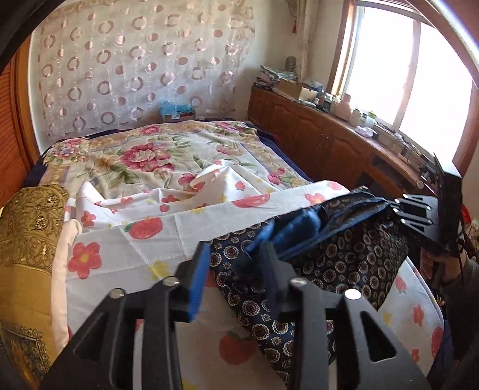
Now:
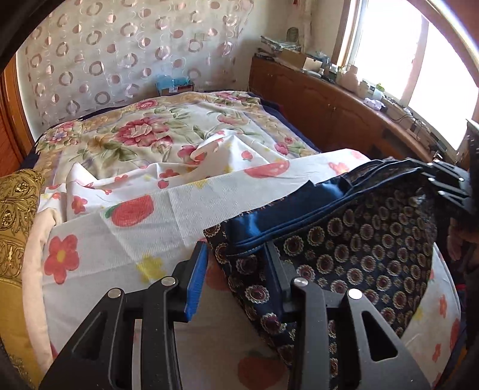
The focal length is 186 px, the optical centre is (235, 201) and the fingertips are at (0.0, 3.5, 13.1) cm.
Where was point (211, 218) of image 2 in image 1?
[205, 237]
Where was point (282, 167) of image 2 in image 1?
[263, 199]
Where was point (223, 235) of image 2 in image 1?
[213, 248]
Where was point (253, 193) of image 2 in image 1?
[238, 219]
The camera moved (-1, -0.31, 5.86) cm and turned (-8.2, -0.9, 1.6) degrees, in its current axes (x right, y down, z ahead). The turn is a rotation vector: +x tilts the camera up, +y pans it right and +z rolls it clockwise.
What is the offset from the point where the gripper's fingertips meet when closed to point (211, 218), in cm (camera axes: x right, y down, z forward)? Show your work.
In image 1: (205, 237)
Lens distortion: small
Without the rotation = (205, 237) rotated by (8.2, 0.9, -1.6) degrees = (209, 211)
Disparity in y = 211 - 218 = -7 px, too small to triangulate
Depth by eye ≈ 16.0 cm
Right of the camera = (x - centre x) * depth / focal length = (211 - 235) * 16.0 / 186 = -2.1 cm
Down from the camera = (y - centre y) * depth / focal length = (218 - 201) * 16.0 / 186 = 1.5 cm
Offset = (right, down, depth) - fingertips = (-2.1, 1.5, 16.0) - (0.0, 3.5, 13.1) = (-2.1, -2.0, 2.9) cm
Is that point where the fingertips would close? no
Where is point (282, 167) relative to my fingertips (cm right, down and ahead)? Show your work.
In image 1: (263, 199)
Lens distortion: small
Without the rotation = (263, 199) rotated by (8.2, 0.9, -1.6) degrees = (266, 171)
Disparity in x = 266 - 282 = -16 px
Pixels from centre = 266 - 235 = 31 px
Depth = (focal length * move right - pixels from centre * move ahead) / disparity = (186 * (-1) - 31 * 5.86) / (-16) = (-186 - 181.66) / (-16) = -367.66 / (-16) = 23.0 cm
Right of the camera ≈ 6.0 cm
Down from the camera ≈ -4.4 cm
Offset = (right, down, depth) - fingertips = (6.0, -4.4, 23.0) - (0.0, 3.5, 13.1) = (6.0, -7.9, 9.9) cm
Is that point where the fingertips would close? no
